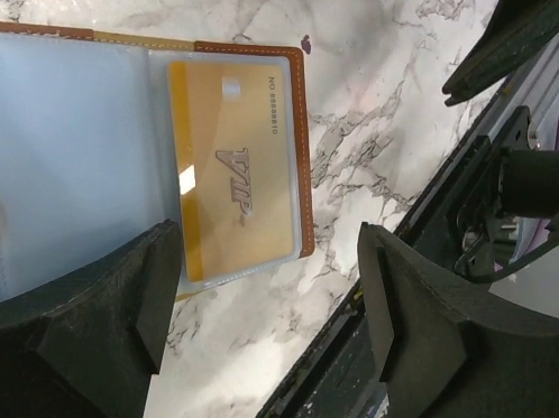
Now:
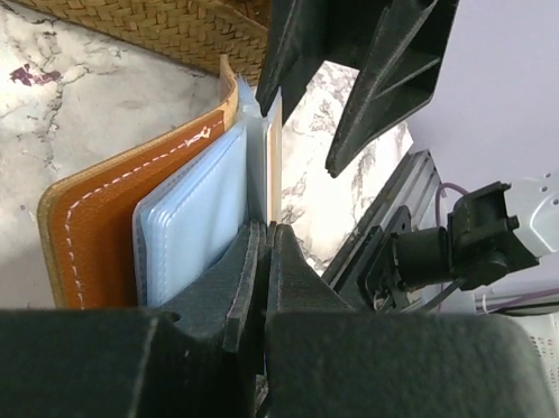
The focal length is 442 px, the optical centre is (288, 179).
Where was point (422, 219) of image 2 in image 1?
[542, 119]
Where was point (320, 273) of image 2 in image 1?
[403, 214]
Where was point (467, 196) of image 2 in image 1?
out of view
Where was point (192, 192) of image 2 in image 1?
moved
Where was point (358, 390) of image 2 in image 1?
on the gripper
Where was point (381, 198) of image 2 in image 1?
[496, 100]
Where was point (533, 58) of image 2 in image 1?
out of view
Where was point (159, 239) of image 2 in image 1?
moved
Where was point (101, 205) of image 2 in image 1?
moved
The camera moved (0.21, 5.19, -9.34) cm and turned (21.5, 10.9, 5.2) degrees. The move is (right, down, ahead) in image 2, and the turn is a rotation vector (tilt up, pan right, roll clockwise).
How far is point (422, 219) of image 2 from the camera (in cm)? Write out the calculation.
Same point in image 1: (542, 119)
Lens distortion: small
With the camera's turn undone = (542, 119) rotated by (-21.5, -10.9, -5.2) degrees = (443, 268)
Parallax in y = 268 − 219 = 49 px
Pixels from centre = 268 − 179 = 89 px
Depth = (focal length × move down − pixels from centre × move ahead) / parallax = (442 × 5.19 − 89 × (-9.34)) / 49 = (2293.98 − (-831.26)) / 49 = 3125.24 / 49 = 63.8 cm
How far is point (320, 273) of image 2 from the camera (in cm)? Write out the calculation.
Same point in image 1: (403, 214)
Lens distortion: small
With the camera's turn undone = (403, 214) rotated by (-21.5, -10.9, -5.2) degrees = (334, 383)
Parallax in y = 383 − 273 = 110 px
Pixels from centre = 383 − 179 = 204 px
Depth = (focal length × move down − pixels from centre × move ahead) / parallax = (442 × 5.19 − 204 × (-9.34)) / 110 = (2293.98 − (-1905.36)) / 110 = 4199.34 / 110 = 38.2 cm
